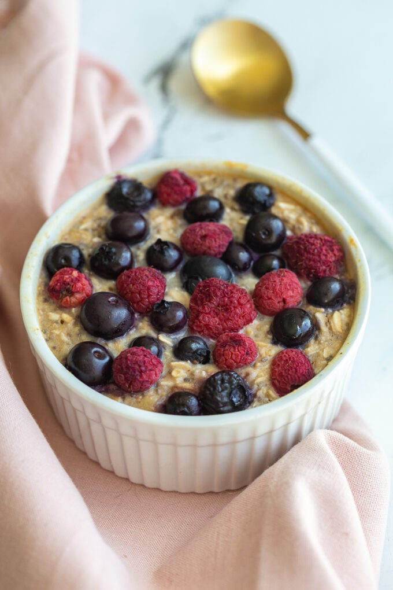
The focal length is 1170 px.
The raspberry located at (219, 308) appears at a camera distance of 346 millimetres.
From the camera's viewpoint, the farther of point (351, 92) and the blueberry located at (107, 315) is point (351, 92).
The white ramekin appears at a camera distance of 328 millimetres.
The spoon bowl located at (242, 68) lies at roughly 459 millimetres from the camera.
